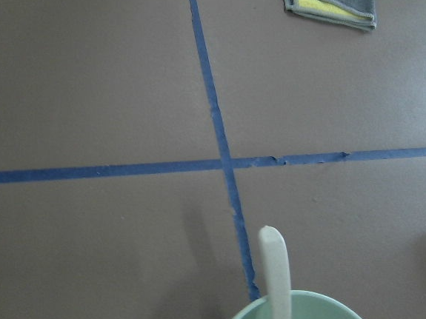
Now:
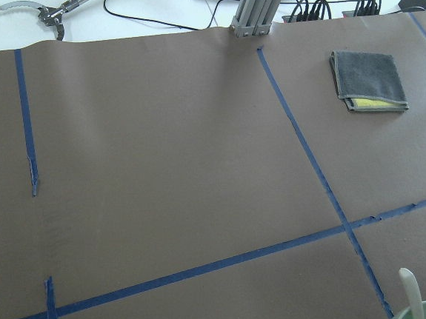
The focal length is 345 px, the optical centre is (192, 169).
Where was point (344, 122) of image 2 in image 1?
[274, 25]
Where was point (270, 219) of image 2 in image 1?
[103, 130]
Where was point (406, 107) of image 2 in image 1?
[371, 24]
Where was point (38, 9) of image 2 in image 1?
out of view
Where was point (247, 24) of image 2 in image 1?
out of view
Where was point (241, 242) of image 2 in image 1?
[39, 153]
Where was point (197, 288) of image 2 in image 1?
out of view
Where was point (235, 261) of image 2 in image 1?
[16, 180]
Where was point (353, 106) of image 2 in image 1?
[291, 5]
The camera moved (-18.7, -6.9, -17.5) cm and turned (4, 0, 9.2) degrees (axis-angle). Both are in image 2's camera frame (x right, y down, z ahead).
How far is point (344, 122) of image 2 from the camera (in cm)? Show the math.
Match in image 1: (274, 25)
Lens distortion: small
With the camera's turn undone = (274, 25) rotated by (-4, 0, -9.2) degrees = (250, 42)
Shift in x = 250 − 344 = -94 px
Pixels from centre = 250 − 192 = 58 px
Depth = (focal length × move right − pixels from centre × move ahead) ÷ shift = (345 × (-18.7) − 58 × (-17.5)) ÷ (-94) = (-6451.5 − (-1015)) ÷ (-94) = -5436.5 ÷ (-94) = 57.8 cm
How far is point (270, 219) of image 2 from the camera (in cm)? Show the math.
Match in image 1: (103, 130)
Lens distortion: small
With the camera's turn undone = (103, 130) rotated by (-4, 0, -9.2) degrees = (100, 169)
Shift in x = 100 − 270 = -170 px
Pixels from centre = 100 − 192 = -92 px
Depth = (focal length × move right − pixels from centre × move ahead) ÷ shift = (345 × (-18.7) − (-92) × (-17.5)) ÷ (-170) = (-6451.5 − 1610) ÷ (-170) = -8061.5 ÷ (-170) = 47.4 cm
